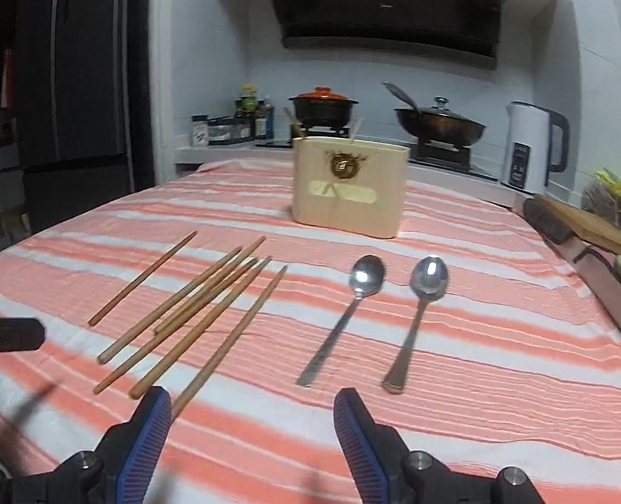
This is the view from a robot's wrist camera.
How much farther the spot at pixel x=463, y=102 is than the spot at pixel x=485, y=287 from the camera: 889 mm.
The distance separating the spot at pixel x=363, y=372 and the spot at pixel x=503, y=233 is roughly 483 mm.
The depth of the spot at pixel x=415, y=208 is 653 mm.
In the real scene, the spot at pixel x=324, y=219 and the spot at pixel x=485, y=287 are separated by 245 mm, point to point.
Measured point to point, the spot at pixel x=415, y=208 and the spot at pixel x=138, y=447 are 650 mm apart.
